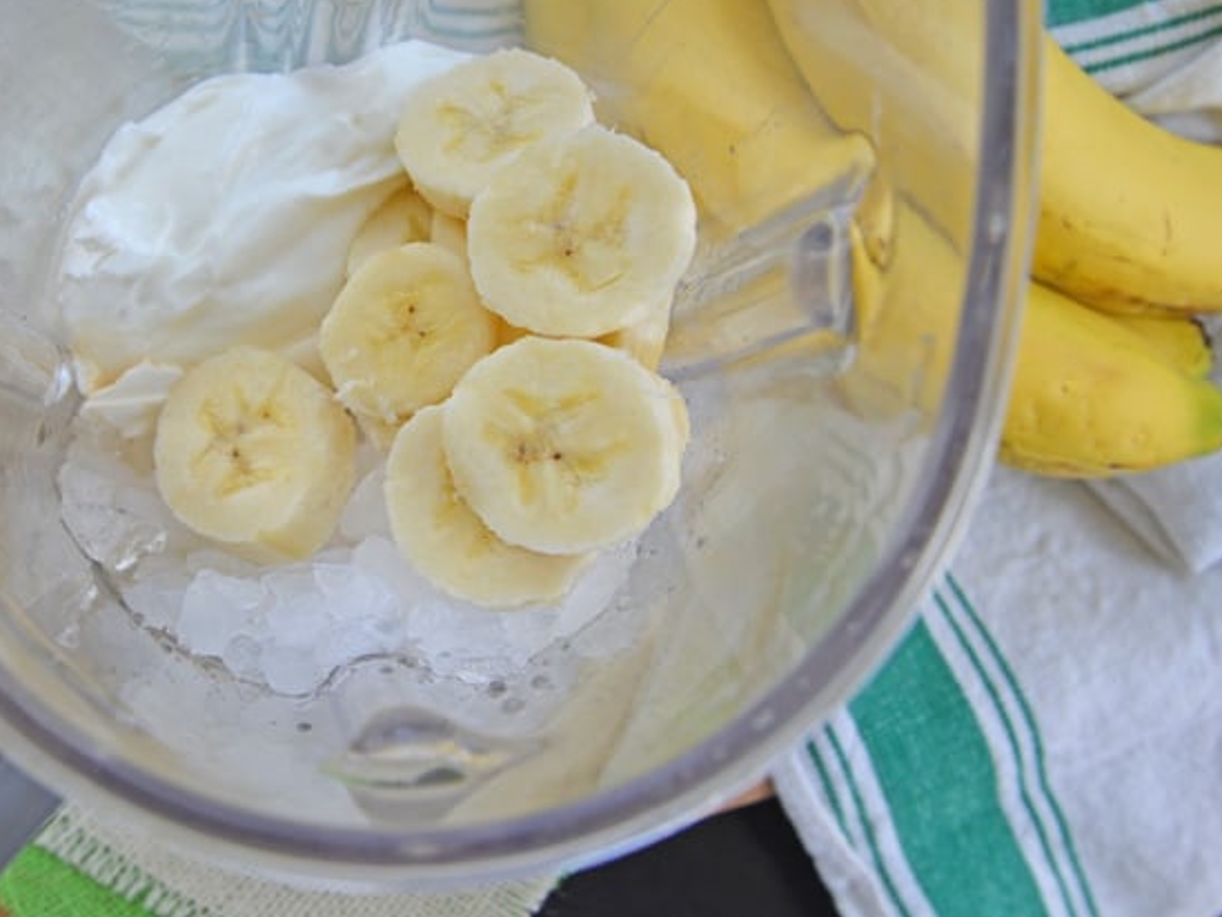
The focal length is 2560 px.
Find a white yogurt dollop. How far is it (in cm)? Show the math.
Position in the image: (228, 219)
Edge pixels: (76, 366), (432, 45)
Size in the image = √((432 - 76)² + (366 - 45)²) = 479 px
Physical size ≈ 6.7 cm
Depth = focal length · physical size / size in the image = 2560 · 6.7 / 479 = 35.8 cm
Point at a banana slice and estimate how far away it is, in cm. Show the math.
Position in the image: (564, 444)
Edge pixels: (444, 426), (680, 459)
Size in the image = √((680 - 444)² + (459 - 426)²) = 238 px
Physical size ≈ 3.1 cm
Depth = focal length · physical size / size in the image = 2560 · 3.1 / 238 = 33.3 cm
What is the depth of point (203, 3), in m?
0.383
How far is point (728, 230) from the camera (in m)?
0.367
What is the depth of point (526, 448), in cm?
33.8
